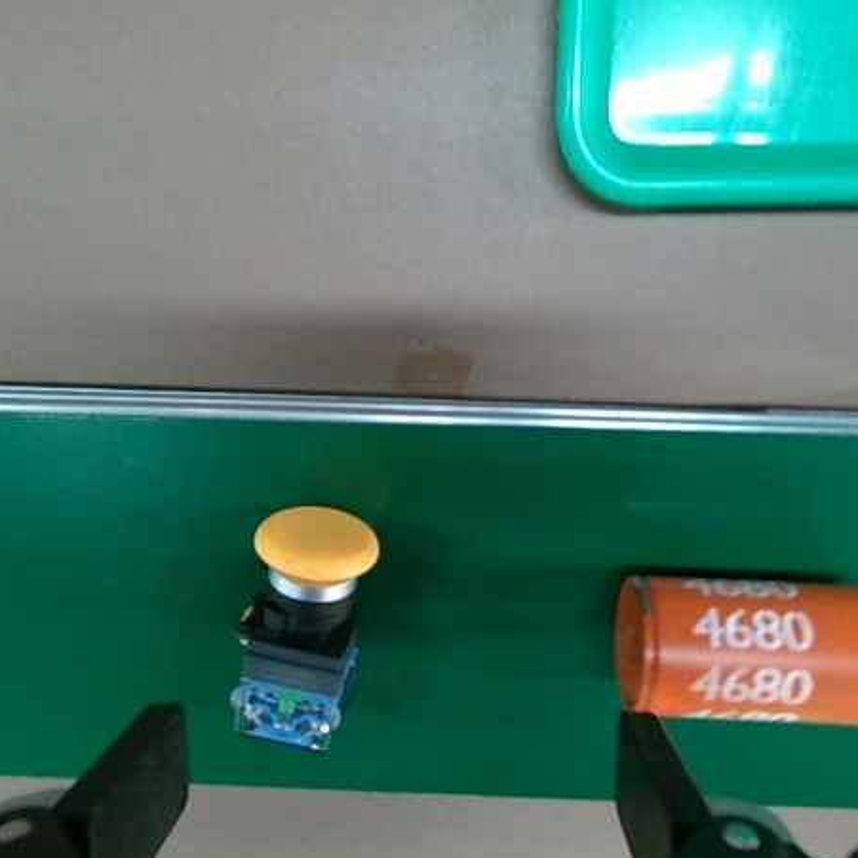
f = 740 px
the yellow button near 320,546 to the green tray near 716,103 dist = 21.3cm
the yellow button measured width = 3.7cm
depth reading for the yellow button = 22.7cm
